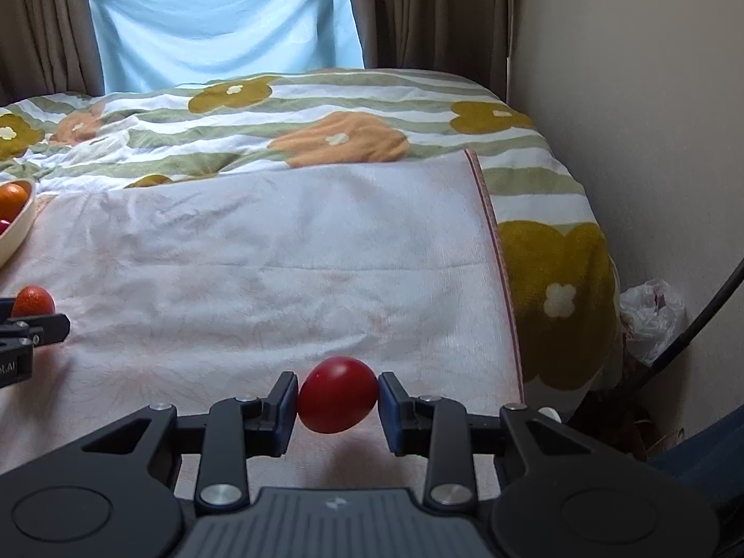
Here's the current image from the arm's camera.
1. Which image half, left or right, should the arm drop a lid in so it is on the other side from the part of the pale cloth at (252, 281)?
right
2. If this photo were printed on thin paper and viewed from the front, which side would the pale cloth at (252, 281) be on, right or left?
left
